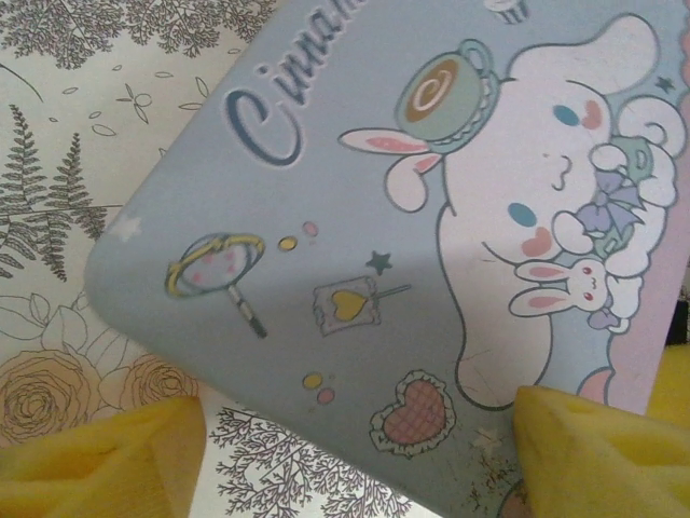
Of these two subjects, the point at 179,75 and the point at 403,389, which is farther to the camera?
the point at 179,75

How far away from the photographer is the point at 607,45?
0.402 feet

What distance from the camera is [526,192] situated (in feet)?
0.353

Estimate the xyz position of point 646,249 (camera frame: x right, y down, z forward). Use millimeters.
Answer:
(78, -3, 108)

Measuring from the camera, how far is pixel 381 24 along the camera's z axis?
11.1 centimetres

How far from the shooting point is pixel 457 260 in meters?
0.101

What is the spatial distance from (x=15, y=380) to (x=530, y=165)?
18.3 centimetres

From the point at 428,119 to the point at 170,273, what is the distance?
7.3 cm

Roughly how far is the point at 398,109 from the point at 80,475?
0.103 metres

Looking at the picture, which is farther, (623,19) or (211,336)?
(623,19)

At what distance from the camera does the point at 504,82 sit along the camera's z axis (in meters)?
0.114

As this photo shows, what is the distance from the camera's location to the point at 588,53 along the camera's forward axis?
0.121m

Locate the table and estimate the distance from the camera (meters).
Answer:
(65, 130), 0.172 meters

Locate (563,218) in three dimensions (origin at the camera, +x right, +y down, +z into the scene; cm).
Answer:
(5.5, -1.1, 10.7)

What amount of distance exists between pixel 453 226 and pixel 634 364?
0.183ft

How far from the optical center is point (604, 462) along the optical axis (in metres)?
0.062

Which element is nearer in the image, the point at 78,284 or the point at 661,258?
the point at 661,258

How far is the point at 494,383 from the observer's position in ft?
0.315
